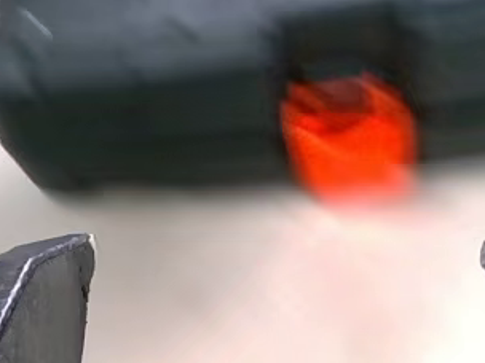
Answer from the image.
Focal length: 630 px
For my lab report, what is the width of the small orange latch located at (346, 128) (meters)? 0.039 meters.
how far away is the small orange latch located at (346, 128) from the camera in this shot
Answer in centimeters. 18.9 centimeters.
